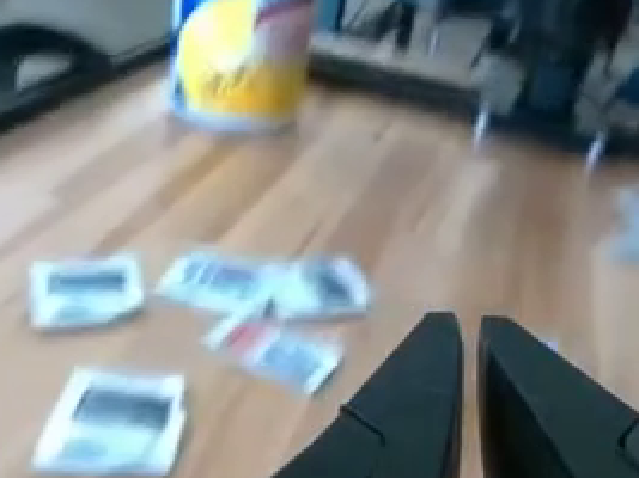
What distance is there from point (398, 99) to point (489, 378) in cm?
68.9

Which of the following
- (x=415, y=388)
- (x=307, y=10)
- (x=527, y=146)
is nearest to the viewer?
(x=415, y=388)

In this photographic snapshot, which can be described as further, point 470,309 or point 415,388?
point 470,309

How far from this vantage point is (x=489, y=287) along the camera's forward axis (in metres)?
0.455

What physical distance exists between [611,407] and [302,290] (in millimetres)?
352

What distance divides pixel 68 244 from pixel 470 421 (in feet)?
0.785

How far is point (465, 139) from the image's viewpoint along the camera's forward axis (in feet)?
2.247

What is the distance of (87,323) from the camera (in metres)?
0.379

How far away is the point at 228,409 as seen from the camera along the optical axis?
0.336m

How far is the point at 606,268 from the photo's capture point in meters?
0.496

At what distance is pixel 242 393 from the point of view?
1.136 feet

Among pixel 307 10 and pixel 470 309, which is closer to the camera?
pixel 470 309

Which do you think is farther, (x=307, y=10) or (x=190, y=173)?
(x=307, y=10)

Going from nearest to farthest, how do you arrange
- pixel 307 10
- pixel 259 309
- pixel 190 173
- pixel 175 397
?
pixel 175 397 < pixel 259 309 < pixel 190 173 < pixel 307 10

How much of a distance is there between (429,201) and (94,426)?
1.013 ft

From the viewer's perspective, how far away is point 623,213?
0.580m

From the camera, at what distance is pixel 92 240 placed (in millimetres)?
450

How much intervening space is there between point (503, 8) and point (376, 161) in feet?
0.495

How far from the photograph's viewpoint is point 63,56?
64.6 cm

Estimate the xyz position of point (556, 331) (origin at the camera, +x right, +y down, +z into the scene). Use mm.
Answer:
(132, 51, 420)

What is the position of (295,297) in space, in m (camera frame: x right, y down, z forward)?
(-0.011, 0.031, 0.417)

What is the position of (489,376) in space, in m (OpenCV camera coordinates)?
(0.021, 0.017, 0.094)
